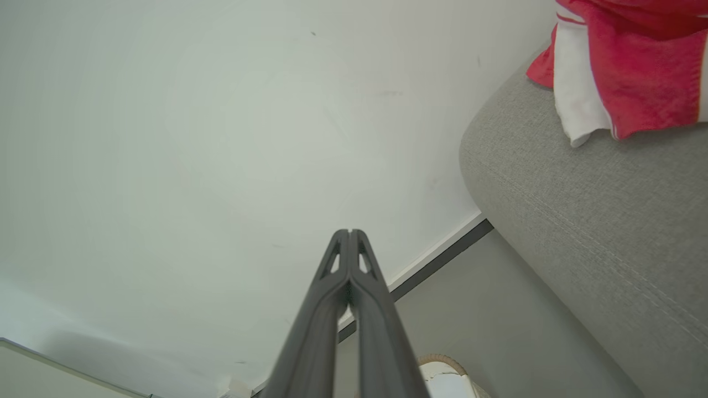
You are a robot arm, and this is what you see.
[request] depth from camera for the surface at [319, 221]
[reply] 65.3 cm.
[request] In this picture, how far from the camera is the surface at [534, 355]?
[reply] 45.9 cm.
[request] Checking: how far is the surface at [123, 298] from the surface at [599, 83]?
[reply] 105.3 cm.
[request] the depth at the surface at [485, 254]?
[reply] 66.7 cm.
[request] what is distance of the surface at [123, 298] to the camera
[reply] 75.1 cm.
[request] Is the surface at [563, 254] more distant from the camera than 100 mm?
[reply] Yes.
